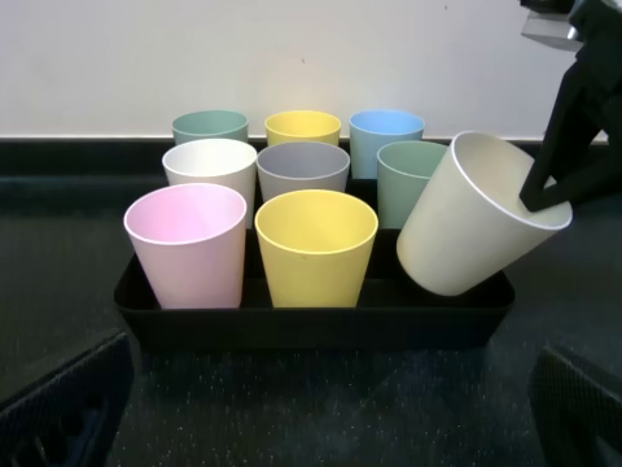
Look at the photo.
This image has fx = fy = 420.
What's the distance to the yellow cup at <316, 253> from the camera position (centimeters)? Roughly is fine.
23
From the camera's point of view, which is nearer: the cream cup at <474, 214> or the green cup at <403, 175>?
cream cup
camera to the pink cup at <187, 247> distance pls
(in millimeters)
237
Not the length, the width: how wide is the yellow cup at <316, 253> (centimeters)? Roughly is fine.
7
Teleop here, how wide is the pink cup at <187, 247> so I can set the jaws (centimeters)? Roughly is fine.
7
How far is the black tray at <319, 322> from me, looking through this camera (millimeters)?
267
